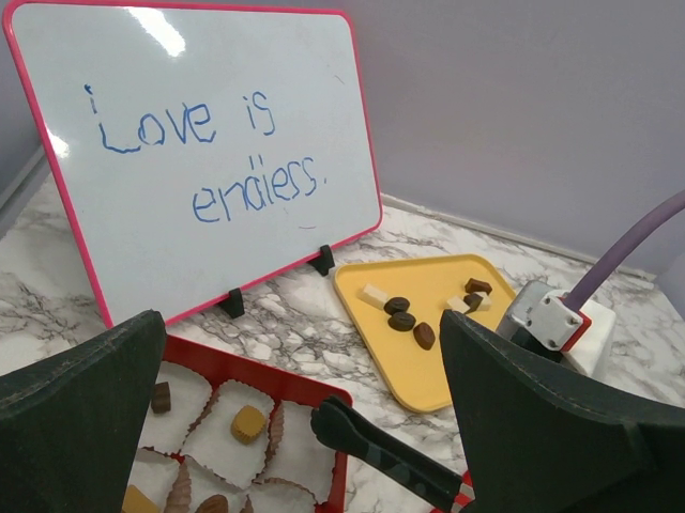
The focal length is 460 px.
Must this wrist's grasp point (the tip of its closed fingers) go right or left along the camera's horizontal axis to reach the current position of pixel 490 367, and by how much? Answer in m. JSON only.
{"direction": "right", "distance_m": 0.048}

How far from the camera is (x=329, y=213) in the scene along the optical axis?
61.3cm

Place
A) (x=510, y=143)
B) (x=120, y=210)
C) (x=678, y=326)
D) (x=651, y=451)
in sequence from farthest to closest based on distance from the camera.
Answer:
1. (x=678, y=326)
2. (x=510, y=143)
3. (x=120, y=210)
4. (x=651, y=451)

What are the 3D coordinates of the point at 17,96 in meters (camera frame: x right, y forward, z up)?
(-0.398, 0.547, 0.196)

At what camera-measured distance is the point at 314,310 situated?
0.57m

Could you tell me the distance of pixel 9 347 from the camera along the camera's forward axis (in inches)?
15.68

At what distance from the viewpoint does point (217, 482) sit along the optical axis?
380 millimetres

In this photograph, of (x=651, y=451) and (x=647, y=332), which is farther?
(x=647, y=332)

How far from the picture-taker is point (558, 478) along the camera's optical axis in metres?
0.08

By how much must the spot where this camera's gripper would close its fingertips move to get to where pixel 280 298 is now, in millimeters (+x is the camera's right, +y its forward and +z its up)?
(-62, 413, -31)

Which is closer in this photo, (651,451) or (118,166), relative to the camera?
(651,451)

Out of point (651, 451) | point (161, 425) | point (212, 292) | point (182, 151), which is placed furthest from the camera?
point (212, 292)

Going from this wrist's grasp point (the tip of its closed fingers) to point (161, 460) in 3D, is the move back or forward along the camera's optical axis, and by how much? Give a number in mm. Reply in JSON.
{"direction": "forward", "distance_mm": 221}

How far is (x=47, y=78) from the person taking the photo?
36.7 centimetres

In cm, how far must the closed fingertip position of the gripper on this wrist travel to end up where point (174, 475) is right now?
29.6

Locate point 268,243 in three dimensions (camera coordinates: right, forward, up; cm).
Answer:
(-8.7, 54.0, 1.6)

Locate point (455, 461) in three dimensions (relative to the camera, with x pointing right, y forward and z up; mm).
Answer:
(120, 493, -218)

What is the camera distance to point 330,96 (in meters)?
0.60

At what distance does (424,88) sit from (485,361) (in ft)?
2.17

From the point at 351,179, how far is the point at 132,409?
0.55 metres

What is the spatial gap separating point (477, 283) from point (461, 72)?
0.31 metres

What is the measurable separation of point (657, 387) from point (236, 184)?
0.70 meters

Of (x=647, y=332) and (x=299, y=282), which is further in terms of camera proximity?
(x=647, y=332)

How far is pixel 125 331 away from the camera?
4.63 inches

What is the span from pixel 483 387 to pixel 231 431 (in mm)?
352

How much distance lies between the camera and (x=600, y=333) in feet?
0.71
